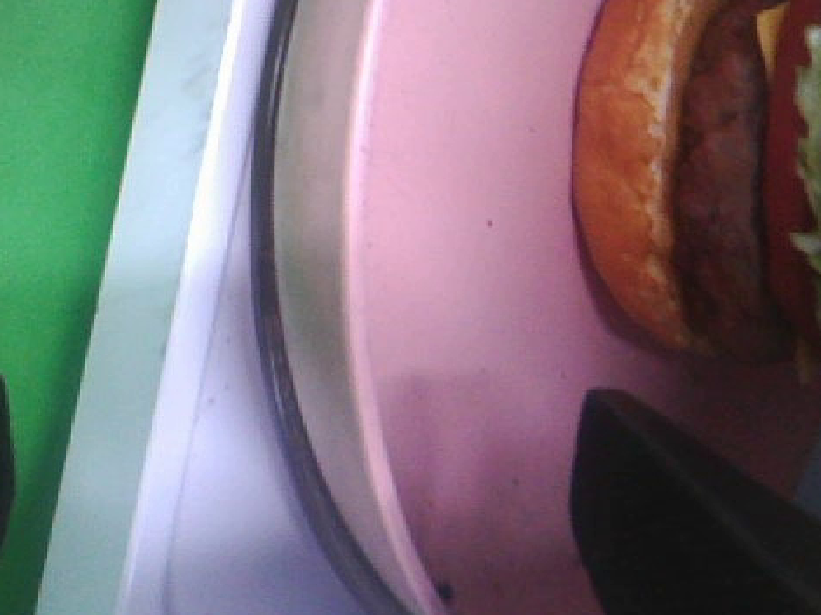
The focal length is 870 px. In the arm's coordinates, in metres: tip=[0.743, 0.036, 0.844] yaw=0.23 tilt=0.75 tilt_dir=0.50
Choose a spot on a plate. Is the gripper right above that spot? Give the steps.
Plate: at (440, 317)
Spot straight below the gripper: (305, 445)
Error right in the picture ≈ 0.056 m
Error up in the picture ≈ 0.002 m
Picture right, in the arm's axes = (cos(yaw), sin(yaw)) = (cos(0.23), sin(0.23)) = (0.974, 0.228)
Picture up, in the arm's axes = (-sin(yaw), cos(yaw)) = (-0.228, 0.974)
Move = error right × picture right + error up × picture up = 0.056 × (0.974, 0.228) + 0.002 × (-0.228, 0.974) = (0.054, 0.015) m
Target = tip + move = (0.743, 0.036) + (0.054, 0.015) = (0.797, 0.051) m
Distance to move = √(0.054² + 0.015²) = 0.056 m
Lined up (within 0.02 m)? 0.056 ≥ 0.02, so no
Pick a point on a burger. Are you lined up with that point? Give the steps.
Burger: at (719, 131)
Spot straight below the gripper: (305, 445)
Error right in the picture ≈ 0.101 m
Error up in the picture ≈ 0.038 m
Picture right, in the arm's axes = (cos(yaw), sin(yaw)) = (cos(0.23), sin(0.23)) = (0.974, 0.228)
Picture up, in the arm's axes = (-sin(yaw), cos(yaw)) = (-0.228, 0.974)
Move = error right × picture right + error up × picture up = 0.101 × (0.974, 0.228) + 0.038 × (-0.228, 0.974) = (0.090, 0.060) m
Target = tip + move = (0.743, 0.036) + (0.090, 0.060) = (0.833, 0.096) m
Distance to move = √(0.090² + 0.060²) = 0.108 m
Lined up (within 0.02 m)? 0.108 ≥ 0.02, so no
